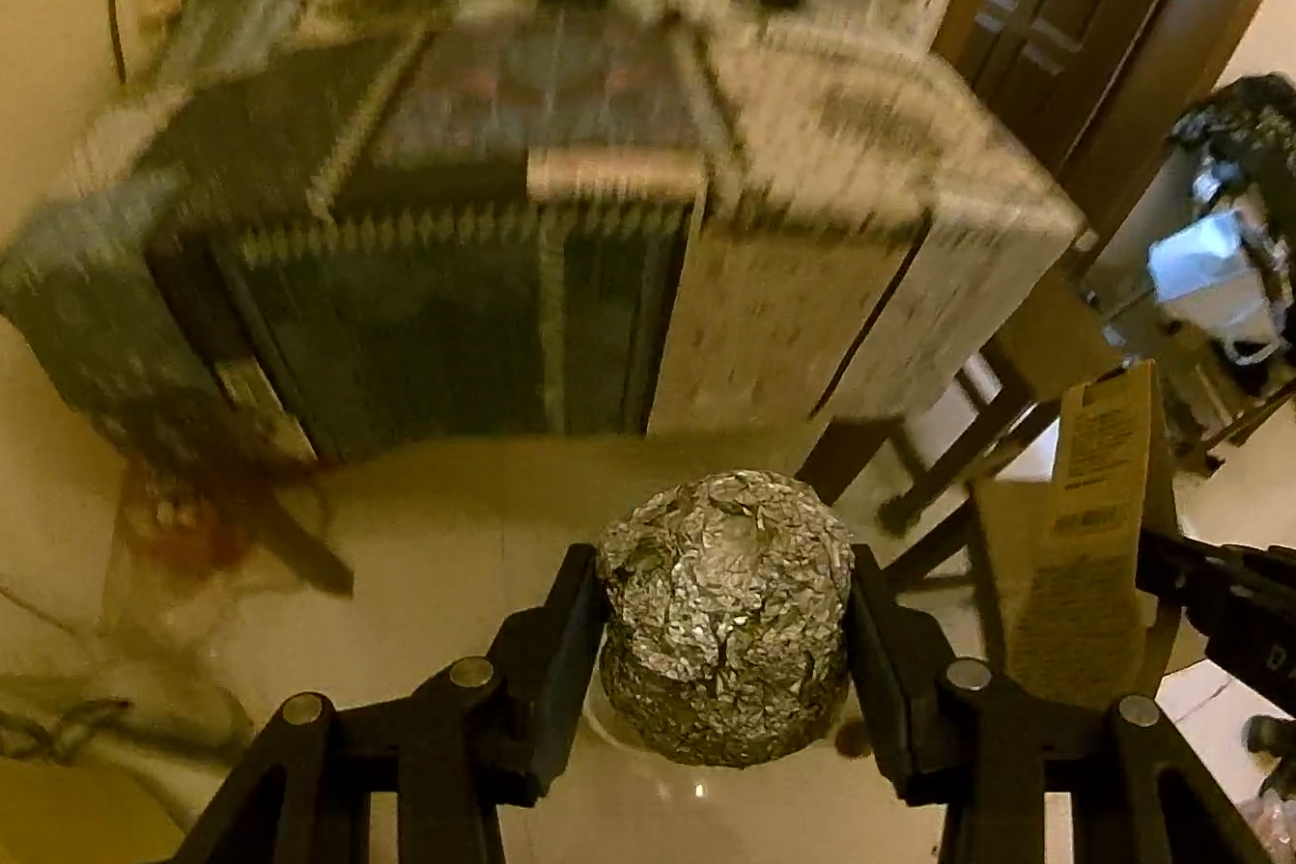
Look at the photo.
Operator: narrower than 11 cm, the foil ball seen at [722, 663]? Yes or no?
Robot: yes
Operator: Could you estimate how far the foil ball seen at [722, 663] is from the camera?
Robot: around 96 mm
